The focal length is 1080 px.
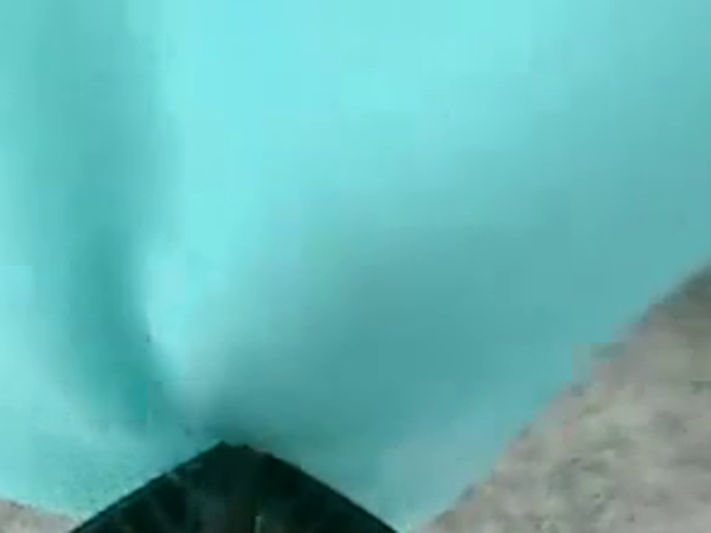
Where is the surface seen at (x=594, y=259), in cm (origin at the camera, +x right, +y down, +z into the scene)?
(2.7, -0.1, 12.4)

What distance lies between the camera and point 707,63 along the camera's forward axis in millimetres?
108

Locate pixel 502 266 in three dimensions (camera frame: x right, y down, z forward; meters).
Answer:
(0.017, 0.000, 0.125)

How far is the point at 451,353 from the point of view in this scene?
0.13 metres

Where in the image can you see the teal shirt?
[251,39]

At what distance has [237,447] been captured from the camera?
0.13 m

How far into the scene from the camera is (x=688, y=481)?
15.2cm

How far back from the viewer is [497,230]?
12.2 centimetres

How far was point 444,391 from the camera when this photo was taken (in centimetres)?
13.7

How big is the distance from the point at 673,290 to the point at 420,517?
5.3cm

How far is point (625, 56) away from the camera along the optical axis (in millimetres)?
109

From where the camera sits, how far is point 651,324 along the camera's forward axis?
13.3 centimetres

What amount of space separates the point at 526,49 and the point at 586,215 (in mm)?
21
